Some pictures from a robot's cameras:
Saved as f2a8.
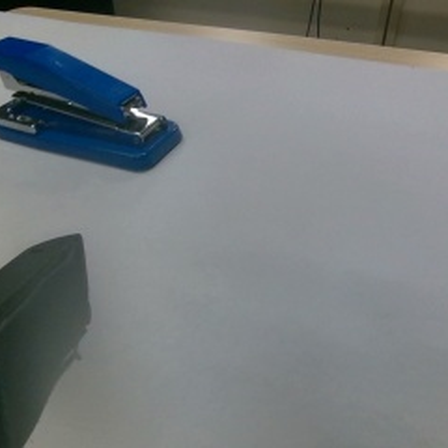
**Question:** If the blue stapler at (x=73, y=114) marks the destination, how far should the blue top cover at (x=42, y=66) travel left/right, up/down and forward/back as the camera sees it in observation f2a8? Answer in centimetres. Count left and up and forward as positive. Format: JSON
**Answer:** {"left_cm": -1.6, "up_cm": -2.7, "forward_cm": 1.1}

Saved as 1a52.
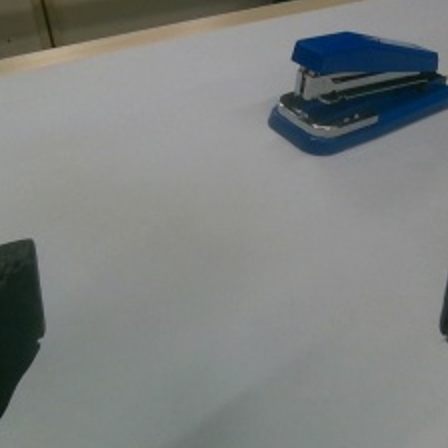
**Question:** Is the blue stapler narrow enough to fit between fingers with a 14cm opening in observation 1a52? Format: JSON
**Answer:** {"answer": true}

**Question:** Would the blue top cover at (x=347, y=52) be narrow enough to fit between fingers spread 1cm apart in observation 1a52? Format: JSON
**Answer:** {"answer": false}

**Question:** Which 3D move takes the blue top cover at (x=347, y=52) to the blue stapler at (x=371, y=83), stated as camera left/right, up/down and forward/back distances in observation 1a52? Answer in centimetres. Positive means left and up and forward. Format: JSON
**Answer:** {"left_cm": -2.6, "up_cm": -0.7, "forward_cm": 3.0}

